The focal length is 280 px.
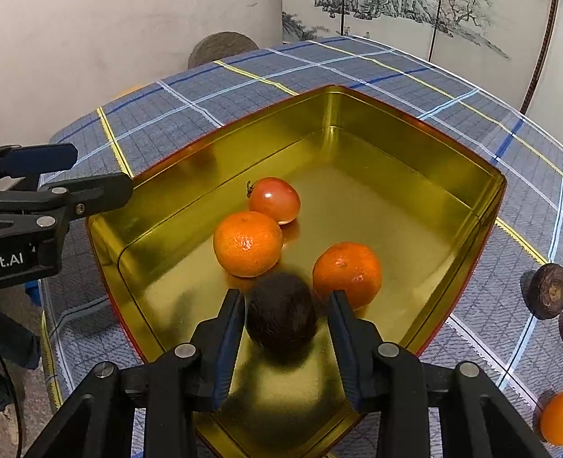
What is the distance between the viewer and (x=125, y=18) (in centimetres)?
94.4

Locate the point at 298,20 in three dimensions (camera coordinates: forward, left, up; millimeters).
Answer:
(1289, -94, 1212)

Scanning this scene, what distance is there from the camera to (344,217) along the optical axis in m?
0.195

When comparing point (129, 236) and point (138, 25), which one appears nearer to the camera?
point (129, 236)

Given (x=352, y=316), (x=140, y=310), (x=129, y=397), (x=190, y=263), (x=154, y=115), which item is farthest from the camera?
(x=154, y=115)

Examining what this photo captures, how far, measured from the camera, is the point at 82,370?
122mm

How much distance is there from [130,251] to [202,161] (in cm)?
8.3

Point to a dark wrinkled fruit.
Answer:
(280, 312)

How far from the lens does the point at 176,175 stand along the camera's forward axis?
7.04 inches

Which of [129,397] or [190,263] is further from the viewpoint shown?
[190,263]

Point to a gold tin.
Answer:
(377, 98)

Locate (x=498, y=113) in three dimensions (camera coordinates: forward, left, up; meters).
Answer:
(0.322, -0.352, 0.186)

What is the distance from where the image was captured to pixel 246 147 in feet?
0.693

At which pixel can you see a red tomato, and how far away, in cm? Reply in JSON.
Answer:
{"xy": [274, 199], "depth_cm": 17.1}

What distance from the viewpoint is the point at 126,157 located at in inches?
10.04

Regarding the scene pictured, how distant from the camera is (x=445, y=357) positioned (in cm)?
13.0

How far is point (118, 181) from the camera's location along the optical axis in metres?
0.120

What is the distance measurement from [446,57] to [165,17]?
136.1 cm

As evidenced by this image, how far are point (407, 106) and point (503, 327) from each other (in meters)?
0.282

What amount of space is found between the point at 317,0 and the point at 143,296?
1576mm
